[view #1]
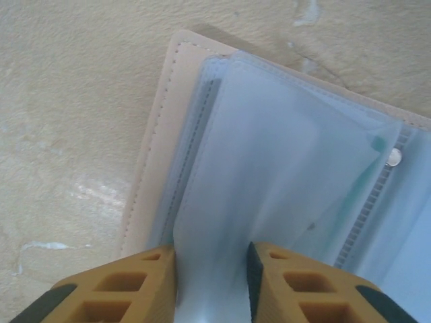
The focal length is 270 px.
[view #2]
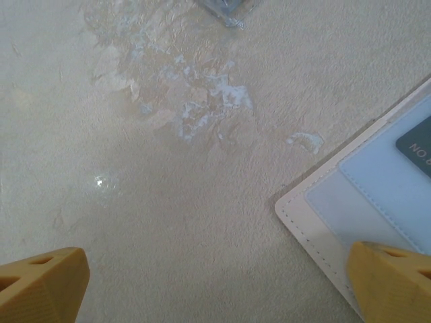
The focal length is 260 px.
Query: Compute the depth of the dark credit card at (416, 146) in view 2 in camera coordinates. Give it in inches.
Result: 3.9 in.
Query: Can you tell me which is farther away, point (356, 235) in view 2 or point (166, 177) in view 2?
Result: Point (166, 177) in view 2.
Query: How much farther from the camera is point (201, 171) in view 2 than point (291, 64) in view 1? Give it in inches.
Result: 1.6 in.
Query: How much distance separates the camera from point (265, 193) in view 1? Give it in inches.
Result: 3.6 in.
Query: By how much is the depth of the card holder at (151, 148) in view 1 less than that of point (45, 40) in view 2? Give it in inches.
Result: 4.0 in.
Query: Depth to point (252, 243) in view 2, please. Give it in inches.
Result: 4.5 in.
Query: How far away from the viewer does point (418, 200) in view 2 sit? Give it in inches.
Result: 3.8 in.
